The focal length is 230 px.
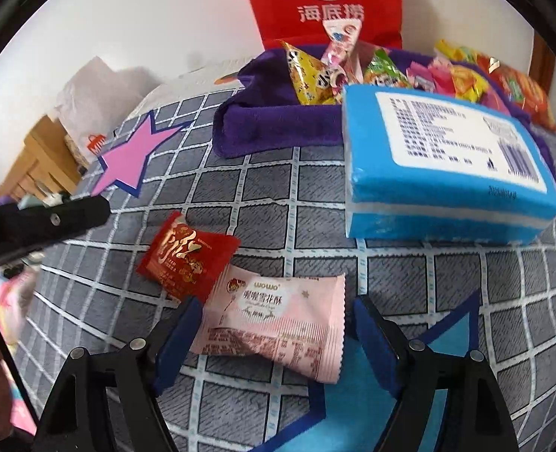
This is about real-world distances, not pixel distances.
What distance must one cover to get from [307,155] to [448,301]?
146 millimetres

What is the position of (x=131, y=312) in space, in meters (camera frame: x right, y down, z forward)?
(-0.106, 0.061, 0.133)

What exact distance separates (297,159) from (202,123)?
140 mm

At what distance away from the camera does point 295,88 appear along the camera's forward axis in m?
0.197

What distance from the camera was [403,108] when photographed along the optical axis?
104mm

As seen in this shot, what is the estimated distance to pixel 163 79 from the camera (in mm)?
422

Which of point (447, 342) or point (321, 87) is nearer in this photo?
point (447, 342)

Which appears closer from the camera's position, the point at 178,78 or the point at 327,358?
the point at 327,358

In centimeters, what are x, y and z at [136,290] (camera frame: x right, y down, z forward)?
(-10.5, 4.7, 14.3)

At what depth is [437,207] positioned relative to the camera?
0.303 feet

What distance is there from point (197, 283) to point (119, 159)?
0.839ft

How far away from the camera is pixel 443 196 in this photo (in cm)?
8.6

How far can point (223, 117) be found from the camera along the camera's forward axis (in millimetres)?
180

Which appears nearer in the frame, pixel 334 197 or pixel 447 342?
pixel 447 342

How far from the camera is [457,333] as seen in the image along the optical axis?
0.291 ft

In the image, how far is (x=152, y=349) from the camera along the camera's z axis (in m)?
0.064

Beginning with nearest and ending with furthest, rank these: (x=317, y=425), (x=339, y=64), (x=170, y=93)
(x=317, y=425) → (x=339, y=64) → (x=170, y=93)

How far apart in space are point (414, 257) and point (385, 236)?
2.3cm

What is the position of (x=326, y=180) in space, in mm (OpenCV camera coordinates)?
(35, -32, 161)

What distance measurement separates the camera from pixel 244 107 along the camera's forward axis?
0.554ft

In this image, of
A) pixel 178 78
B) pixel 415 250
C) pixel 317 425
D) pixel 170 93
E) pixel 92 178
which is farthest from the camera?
pixel 178 78

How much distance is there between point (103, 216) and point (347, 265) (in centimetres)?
14.5

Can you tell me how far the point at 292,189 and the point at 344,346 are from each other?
10.8cm
